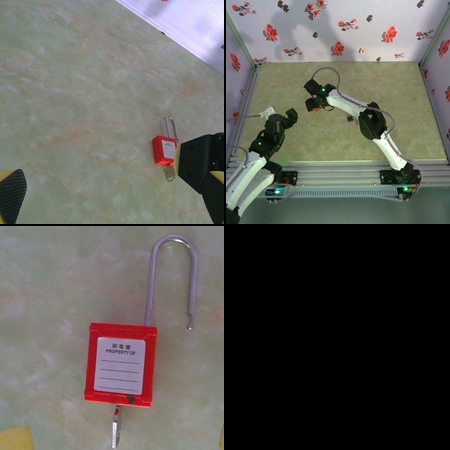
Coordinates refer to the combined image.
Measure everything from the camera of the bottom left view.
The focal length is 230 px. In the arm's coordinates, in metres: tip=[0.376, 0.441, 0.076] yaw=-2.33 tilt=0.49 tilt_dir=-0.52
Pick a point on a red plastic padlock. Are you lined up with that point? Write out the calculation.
Red plastic padlock: at (120, 372)
Where the gripper would land: (137, 405)
Offset right in the picture ≈ -0.007 m
Offset up in the picture ≈ 0.024 m
Picture right, in the arm's axes = (cos(yaw), sin(yaw)) = (cos(-2.33), sin(-2.33)) = (-0.688, -0.725)
Picture up, in the arm's axes = (-sin(yaw), cos(yaw)) = (0.725, -0.688)
Move = offset right × picture right + offset up × picture up = -0.007 × (-0.688, -0.725) + 0.024 × (0.725, -0.688) = (0.022, -0.011) m
Target = tip + move = (0.376, 0.441) + (0.022, -0.011) = (0.398, 0.430) m
Distance to move = √(0.022² + (-0.011)²) = 0.025 m
Lined up (within 0.02 m)? 0.025 ≥ 0.02, so no
